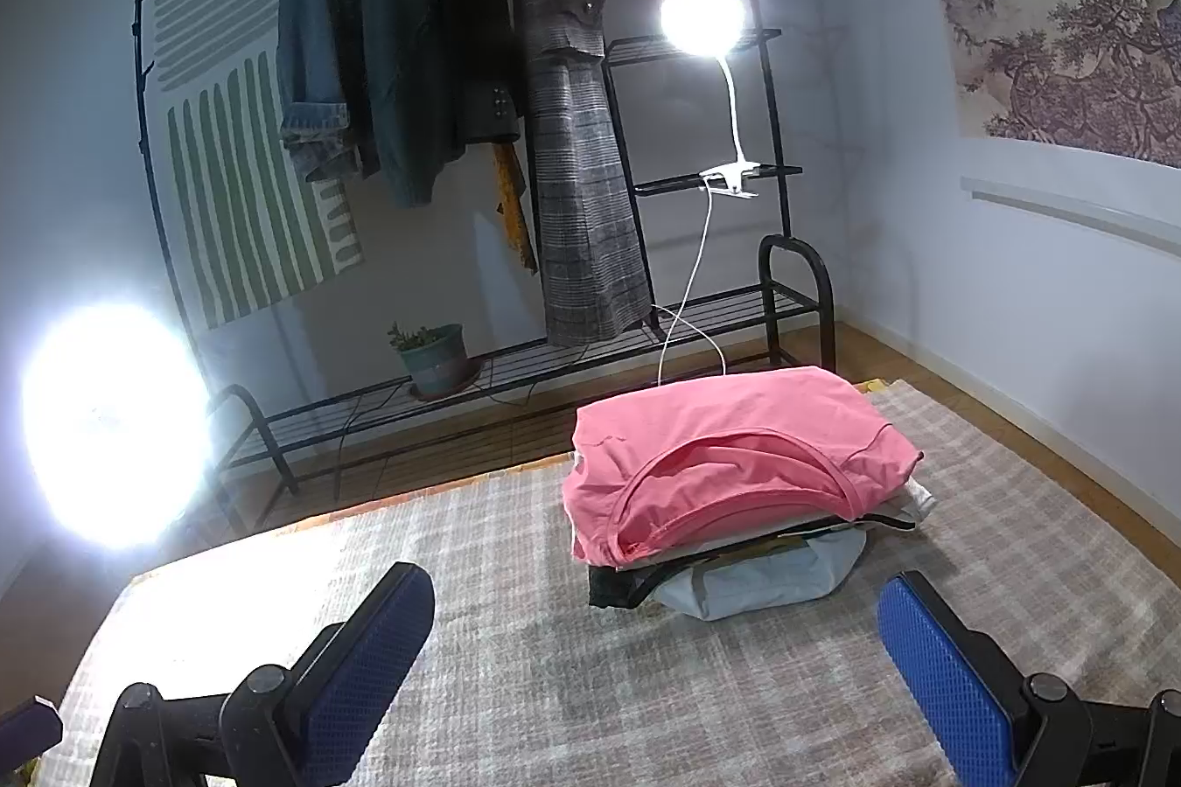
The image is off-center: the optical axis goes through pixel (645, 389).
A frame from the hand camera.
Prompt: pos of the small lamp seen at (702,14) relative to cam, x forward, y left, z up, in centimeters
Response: (68.0, -8.6, 62.4)

